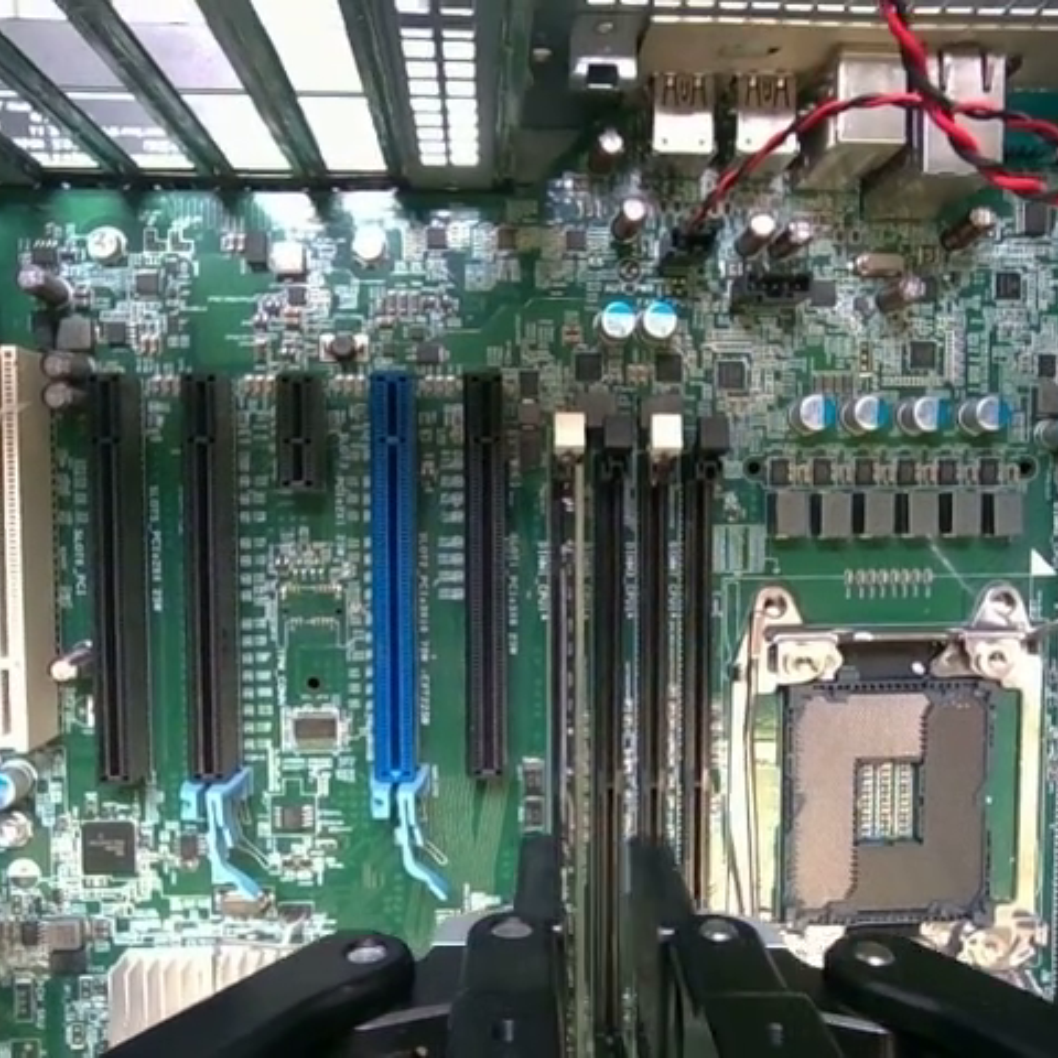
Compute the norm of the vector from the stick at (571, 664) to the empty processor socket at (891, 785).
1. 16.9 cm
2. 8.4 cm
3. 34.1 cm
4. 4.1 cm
2.
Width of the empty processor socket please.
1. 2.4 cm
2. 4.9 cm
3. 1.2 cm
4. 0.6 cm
2.
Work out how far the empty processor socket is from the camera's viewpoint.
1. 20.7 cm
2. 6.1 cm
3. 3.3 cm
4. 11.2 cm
1.
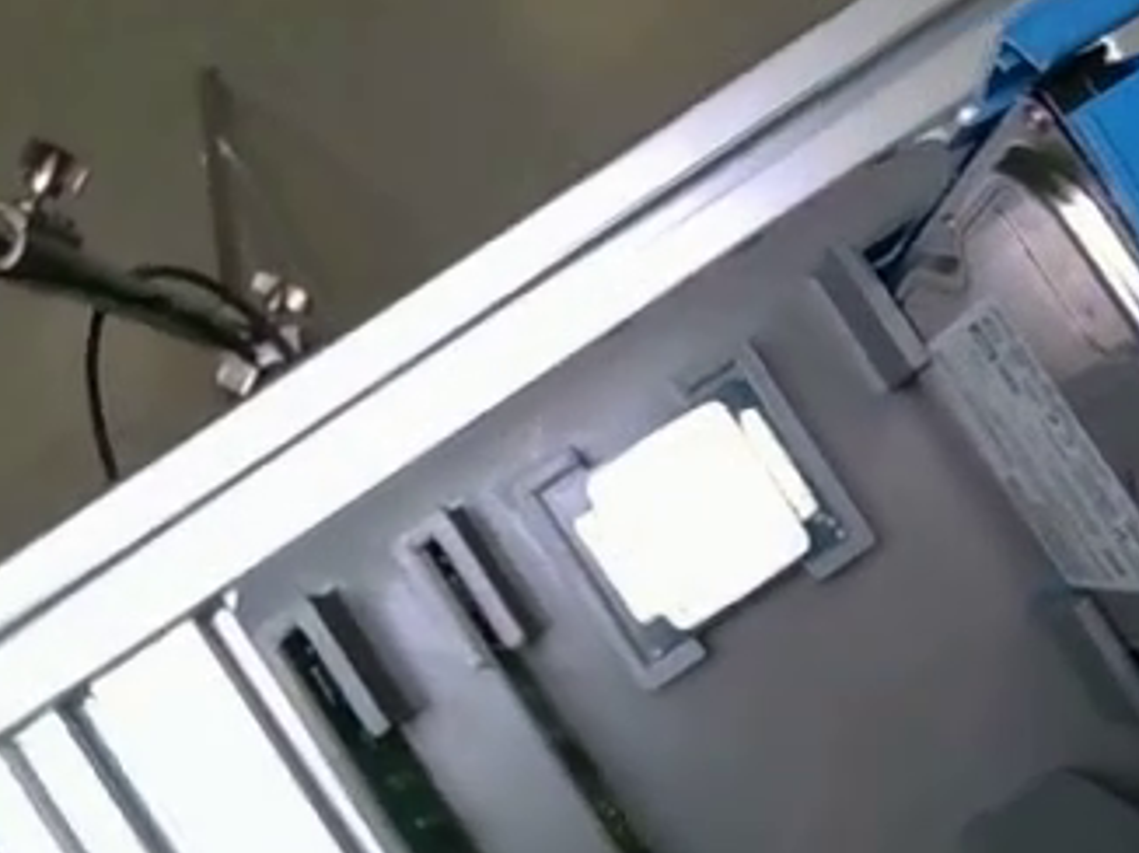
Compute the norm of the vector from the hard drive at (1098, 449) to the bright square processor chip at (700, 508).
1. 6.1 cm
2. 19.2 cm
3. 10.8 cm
3.
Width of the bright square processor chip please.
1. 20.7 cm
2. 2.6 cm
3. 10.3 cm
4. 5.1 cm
4.
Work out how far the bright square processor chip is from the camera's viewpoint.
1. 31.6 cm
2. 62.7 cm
1.
